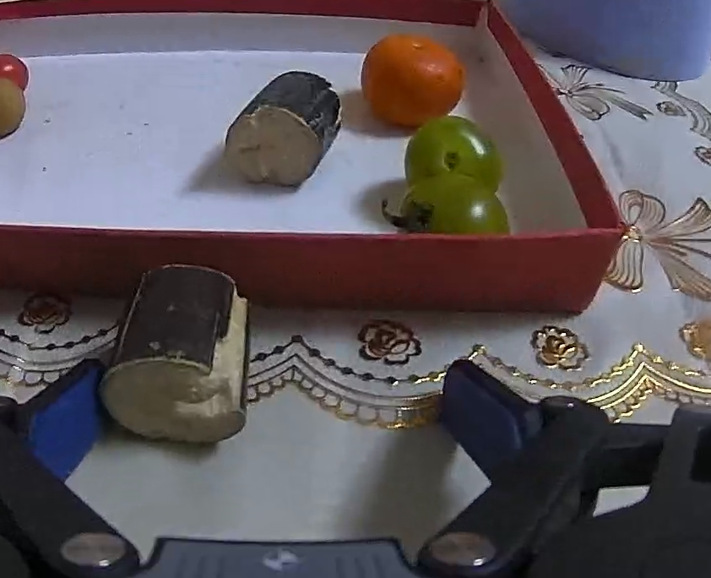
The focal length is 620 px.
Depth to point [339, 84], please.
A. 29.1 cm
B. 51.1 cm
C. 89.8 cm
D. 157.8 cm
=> A.
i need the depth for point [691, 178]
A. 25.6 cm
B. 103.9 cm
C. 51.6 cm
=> A.
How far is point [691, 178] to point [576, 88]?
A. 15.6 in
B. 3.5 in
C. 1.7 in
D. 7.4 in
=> B.
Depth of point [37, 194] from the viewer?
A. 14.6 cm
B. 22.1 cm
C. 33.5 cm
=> B.
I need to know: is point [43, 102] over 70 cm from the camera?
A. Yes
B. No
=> B.
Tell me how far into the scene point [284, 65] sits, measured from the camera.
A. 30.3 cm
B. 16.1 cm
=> A.
